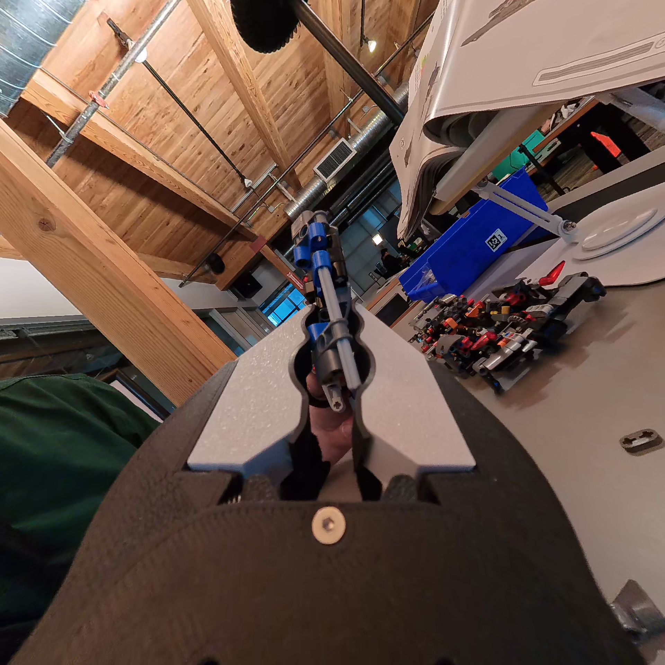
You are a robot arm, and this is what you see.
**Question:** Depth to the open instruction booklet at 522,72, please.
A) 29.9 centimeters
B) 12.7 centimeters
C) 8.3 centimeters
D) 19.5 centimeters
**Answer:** D

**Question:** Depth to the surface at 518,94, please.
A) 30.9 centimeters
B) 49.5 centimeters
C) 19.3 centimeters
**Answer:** C

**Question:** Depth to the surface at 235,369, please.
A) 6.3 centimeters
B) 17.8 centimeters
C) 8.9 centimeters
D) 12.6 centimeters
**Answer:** C

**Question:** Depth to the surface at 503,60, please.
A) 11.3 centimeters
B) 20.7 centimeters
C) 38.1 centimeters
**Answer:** B

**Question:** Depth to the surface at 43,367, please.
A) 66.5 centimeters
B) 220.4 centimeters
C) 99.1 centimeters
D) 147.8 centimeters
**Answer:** B

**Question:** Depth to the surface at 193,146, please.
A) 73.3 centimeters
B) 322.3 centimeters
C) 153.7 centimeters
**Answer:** B

